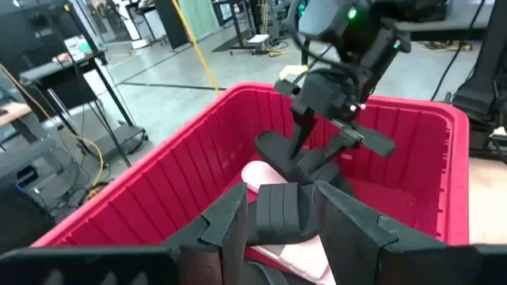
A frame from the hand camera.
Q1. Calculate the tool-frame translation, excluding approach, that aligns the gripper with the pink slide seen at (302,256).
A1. 0.063 metres right and 0.253 metres down.

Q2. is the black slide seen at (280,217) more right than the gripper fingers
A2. Yes.

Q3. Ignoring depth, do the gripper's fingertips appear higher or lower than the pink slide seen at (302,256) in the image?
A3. Higher.

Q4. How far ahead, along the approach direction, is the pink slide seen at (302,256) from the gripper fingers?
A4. Roughly 0.227 metres.

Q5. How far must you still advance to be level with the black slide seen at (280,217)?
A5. Roughly 0.248 metres.

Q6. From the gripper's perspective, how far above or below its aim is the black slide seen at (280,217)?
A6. 0.192 metres down.

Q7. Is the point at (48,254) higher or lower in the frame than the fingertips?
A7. Lower.

